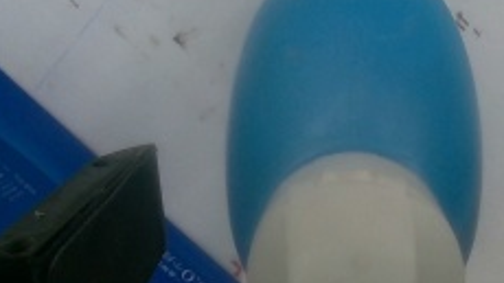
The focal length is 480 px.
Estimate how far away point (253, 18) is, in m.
0.244
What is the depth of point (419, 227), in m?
0.068
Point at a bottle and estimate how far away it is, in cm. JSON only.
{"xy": [353, 156], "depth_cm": 7.7}
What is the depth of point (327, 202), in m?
0.069
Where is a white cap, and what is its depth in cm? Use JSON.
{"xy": [356, 264], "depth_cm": 6.4}
